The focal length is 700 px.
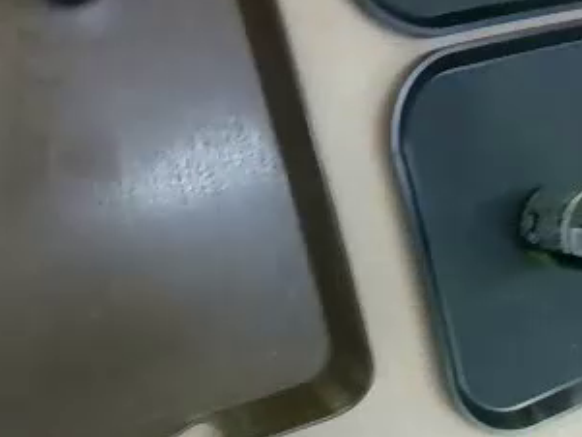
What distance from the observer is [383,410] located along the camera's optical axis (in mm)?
441

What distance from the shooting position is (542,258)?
17.62 inches

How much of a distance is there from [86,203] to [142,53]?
0.092 meters

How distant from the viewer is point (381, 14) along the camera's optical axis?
41.7cm

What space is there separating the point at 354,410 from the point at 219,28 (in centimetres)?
25.1

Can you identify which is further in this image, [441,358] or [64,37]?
[441,358]

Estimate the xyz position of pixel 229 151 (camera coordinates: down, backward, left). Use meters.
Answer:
(-0.039, -0.405, 0.036)

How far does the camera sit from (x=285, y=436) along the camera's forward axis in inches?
15.95

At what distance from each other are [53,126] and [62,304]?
10.3 centimetres

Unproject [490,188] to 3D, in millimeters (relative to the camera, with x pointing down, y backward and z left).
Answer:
(-21, -447, -130)

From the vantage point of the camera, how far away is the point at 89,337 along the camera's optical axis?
39.4cm

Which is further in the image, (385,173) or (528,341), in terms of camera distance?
(528,341)

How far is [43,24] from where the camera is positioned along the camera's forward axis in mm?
375

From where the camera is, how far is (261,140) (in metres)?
0.409

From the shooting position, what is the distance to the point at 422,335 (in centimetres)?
44.4

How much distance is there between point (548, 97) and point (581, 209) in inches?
4.03

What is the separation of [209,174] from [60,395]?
158 millimetres

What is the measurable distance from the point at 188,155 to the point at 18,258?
0.377 ft

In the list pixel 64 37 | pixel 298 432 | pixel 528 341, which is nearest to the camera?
pixel 64 37

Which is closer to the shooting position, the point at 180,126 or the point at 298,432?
the point at 180,126

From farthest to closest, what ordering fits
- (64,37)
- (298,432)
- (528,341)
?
(528,341) → (298,432) → (64,37)

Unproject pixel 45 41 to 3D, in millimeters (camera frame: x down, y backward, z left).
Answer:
(-103, -376, 138)

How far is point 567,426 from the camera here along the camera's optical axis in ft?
1.571
